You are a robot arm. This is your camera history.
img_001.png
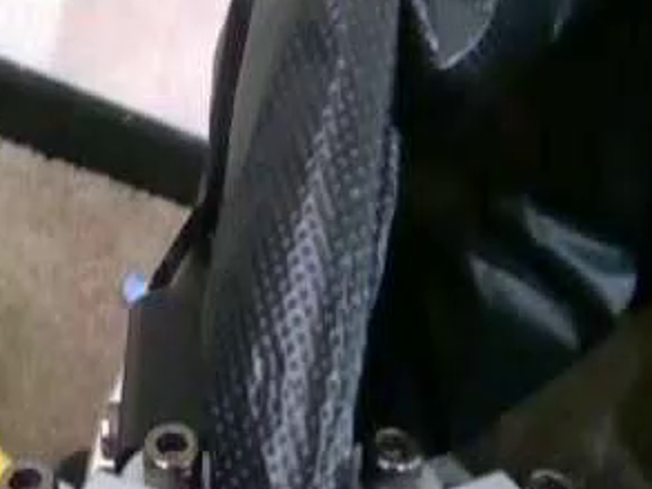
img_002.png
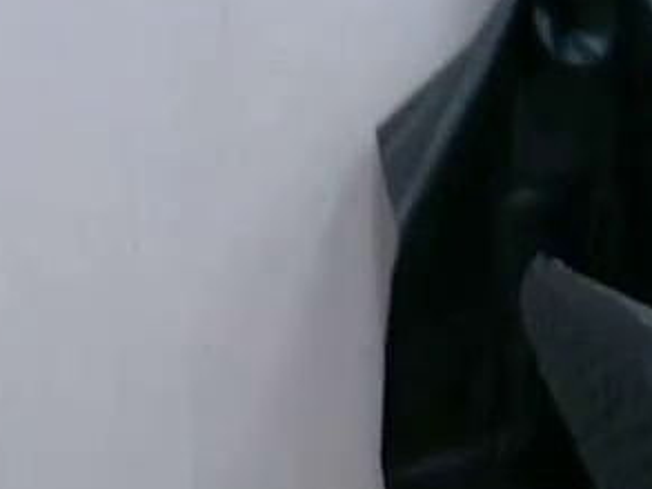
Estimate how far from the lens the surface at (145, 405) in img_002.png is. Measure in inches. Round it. It's roughly 20 inches from the lens.
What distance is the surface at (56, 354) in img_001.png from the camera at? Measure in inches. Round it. It's roughly 17 inches from the lens.
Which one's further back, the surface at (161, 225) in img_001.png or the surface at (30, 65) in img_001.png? Probably the surface at (161, 225) in img_001.png.
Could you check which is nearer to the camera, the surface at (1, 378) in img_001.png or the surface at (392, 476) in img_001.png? I'd say the surface at (392, 476) in img_001.png.
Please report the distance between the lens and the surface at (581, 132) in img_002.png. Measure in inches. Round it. I'd say 21 inches.
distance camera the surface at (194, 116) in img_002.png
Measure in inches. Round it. About 20 inches.
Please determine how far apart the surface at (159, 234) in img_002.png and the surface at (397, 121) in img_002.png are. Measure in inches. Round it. About 7 inches.
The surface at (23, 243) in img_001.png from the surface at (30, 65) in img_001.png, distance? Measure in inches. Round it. Roughly 3 inches in a straight line.
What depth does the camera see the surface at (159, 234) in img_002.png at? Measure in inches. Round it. Around 20 inches.
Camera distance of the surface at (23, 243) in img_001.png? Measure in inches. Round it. The depth is 18 inches.
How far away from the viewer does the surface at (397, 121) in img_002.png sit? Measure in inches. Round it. Approximately 20 inches.
